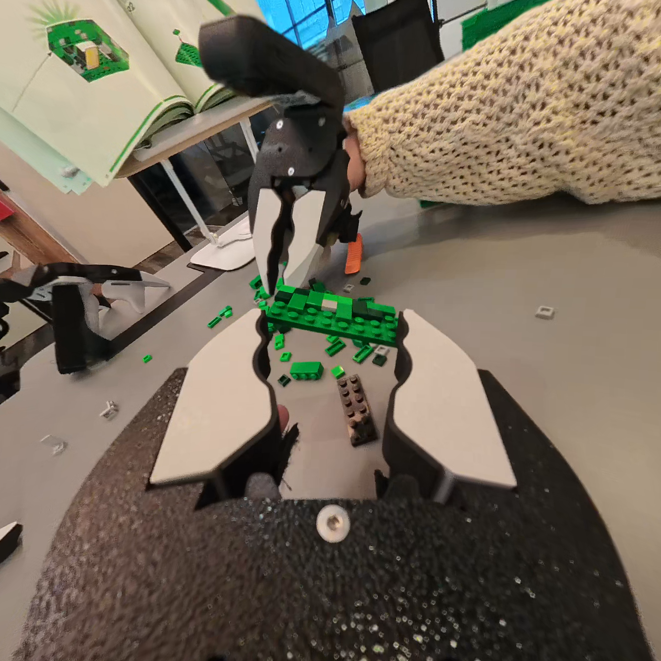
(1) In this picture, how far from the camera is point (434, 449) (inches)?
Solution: ~2.6 in
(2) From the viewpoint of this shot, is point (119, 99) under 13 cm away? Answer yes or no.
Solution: No
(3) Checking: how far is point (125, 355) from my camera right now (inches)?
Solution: ~13.1 in
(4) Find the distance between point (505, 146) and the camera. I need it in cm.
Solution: ~22.5 cm
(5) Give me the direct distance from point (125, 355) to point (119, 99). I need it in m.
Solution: ~0.270 m
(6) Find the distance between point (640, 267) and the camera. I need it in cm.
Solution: ~18.6 cm
